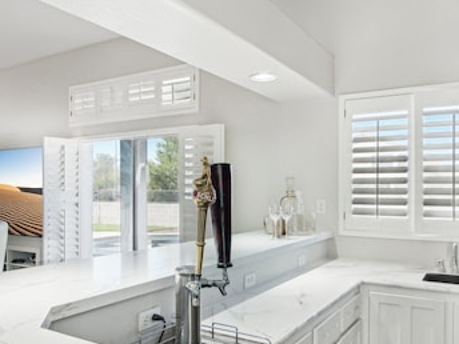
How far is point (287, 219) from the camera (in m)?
3.273
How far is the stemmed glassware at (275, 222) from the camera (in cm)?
321.7
